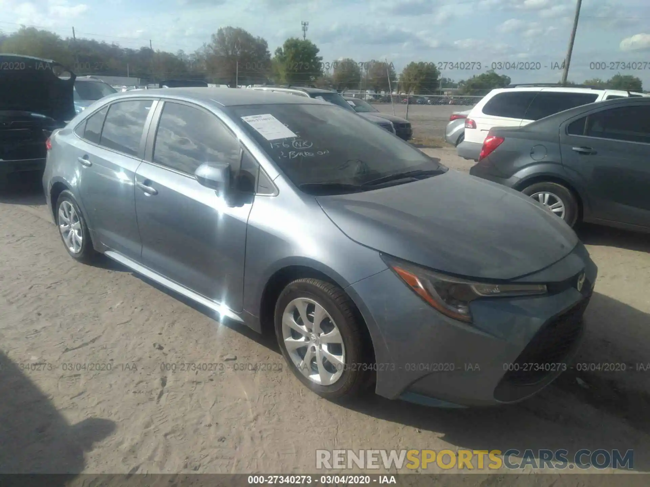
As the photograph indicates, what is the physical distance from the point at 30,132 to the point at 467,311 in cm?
738

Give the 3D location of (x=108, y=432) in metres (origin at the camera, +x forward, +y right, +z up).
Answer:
(2.73, -1.16, -1.01)

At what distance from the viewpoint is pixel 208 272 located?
11.1 feet

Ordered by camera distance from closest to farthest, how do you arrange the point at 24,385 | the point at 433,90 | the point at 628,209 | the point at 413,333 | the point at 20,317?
the point at 413,333 → the point at 24,385 → the point at 20,317 → the point at 628,209 → the point at 433,90

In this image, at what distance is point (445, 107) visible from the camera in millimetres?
30406

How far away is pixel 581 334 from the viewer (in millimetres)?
2965

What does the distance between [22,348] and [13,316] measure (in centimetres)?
56

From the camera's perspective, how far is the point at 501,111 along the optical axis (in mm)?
9078

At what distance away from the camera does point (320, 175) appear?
10.5 feet

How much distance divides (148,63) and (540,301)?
167 ft

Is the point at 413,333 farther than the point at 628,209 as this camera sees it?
No

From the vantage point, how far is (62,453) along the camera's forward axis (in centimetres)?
257

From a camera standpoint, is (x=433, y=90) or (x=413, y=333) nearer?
(x=413, y=333)

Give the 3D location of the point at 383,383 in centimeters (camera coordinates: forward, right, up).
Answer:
(262, 30, -72)

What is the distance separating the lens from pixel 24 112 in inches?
303

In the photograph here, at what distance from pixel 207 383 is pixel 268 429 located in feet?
1.98

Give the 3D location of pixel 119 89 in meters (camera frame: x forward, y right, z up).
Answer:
(19.48, -7.90, 5.92)

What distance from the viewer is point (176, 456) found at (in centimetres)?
257

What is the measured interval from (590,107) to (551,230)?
11.1 ft

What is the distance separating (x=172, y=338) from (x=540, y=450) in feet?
8.13

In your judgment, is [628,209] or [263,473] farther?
[628,209]

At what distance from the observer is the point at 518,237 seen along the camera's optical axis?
112 inches

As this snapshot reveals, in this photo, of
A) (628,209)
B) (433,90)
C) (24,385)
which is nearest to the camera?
(24,385)
